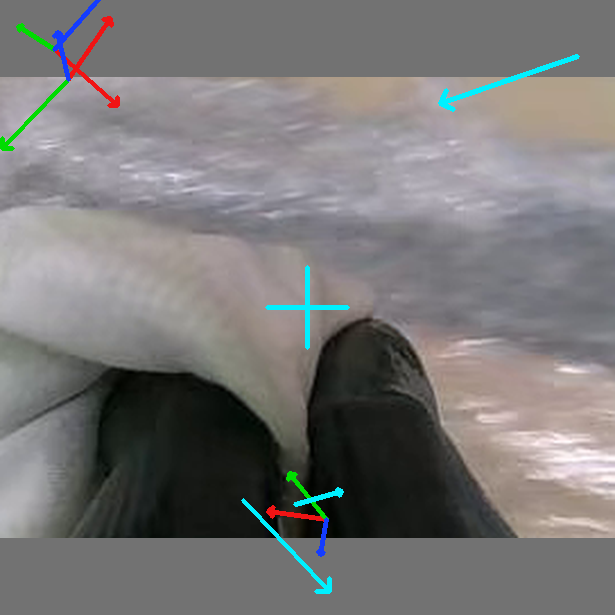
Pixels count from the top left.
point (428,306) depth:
22.9 cm
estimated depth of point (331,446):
7.0 cm
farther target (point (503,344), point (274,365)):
Point (503,344)
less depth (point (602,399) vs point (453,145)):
Point (602,399)
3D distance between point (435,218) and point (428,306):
2.6 cm
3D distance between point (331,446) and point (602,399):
16.1 cm
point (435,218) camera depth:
24.1 cm
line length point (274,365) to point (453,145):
19.0 cm
